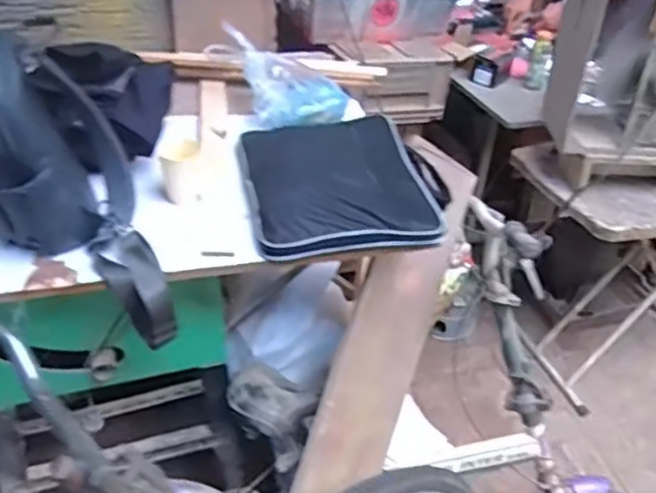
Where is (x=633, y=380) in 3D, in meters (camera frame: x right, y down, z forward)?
(0.969, 0.423, 2.115)

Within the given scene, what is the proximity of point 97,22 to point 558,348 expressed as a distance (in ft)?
5.605

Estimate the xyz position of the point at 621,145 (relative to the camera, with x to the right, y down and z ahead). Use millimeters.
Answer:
(726, -250, 1648)

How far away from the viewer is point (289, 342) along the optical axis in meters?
1.422

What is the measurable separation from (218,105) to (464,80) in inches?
39.18

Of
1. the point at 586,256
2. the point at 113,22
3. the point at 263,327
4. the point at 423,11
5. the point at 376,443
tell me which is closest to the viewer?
the point at 376,443

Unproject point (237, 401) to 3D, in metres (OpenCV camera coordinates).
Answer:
(-0.167, 0.288, 1.239)

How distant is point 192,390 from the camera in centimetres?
148.4

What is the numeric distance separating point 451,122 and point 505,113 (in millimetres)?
459

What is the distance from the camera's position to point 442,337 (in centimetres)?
225.7

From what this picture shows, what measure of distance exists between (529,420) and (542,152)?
826 mm

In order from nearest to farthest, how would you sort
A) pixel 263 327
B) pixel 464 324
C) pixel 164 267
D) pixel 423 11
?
pixel 164 267
pixel 263 327
pixel 423 11
pixel 464 324

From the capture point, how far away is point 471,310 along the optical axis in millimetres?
2250

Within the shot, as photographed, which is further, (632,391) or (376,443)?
(632,391)

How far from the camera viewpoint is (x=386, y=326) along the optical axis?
1.251 meters

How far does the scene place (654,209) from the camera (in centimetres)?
170.7

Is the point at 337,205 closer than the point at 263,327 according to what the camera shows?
Yes

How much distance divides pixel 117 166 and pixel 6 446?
603 millimetres

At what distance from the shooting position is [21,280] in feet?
3.209

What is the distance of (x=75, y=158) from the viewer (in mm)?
1078

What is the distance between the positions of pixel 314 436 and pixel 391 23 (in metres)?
1.285

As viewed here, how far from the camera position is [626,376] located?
2.121 m

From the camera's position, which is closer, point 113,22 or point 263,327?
point 263,327
